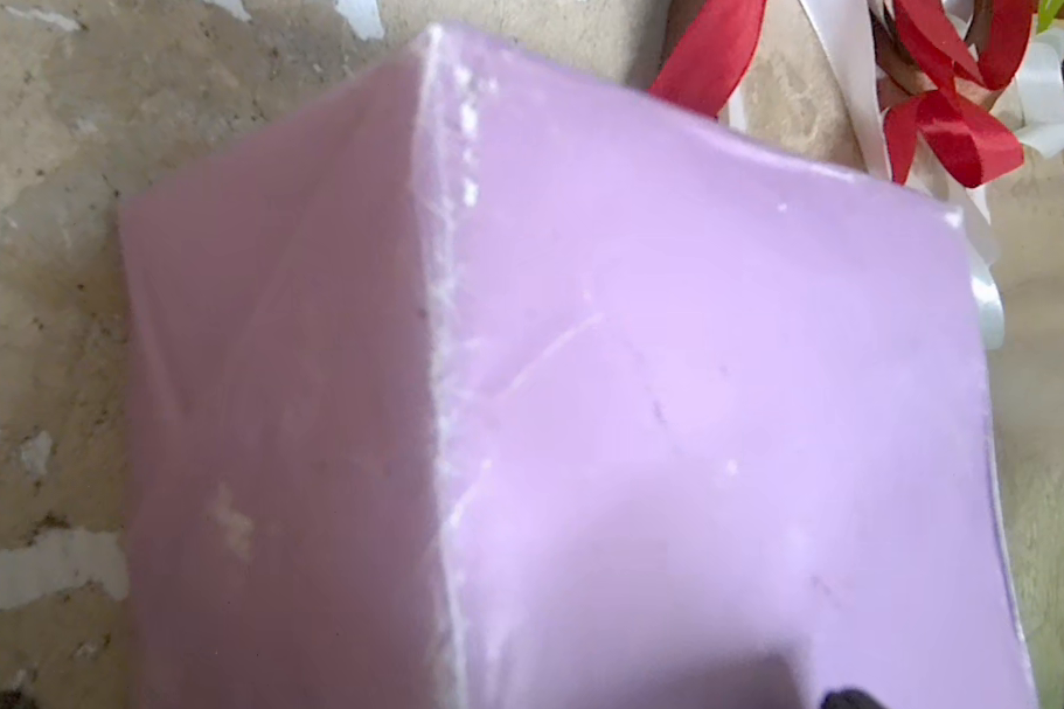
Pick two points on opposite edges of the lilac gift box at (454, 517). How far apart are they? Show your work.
Actual span ≈ 14.0 cm
Edges: (131, 521), (996, 511)
Apparent span = √((996 - 131)² + (521 - 511)²) = 865 px
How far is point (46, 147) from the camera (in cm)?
12.3
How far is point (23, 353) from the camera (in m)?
0.12
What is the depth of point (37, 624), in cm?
11.3
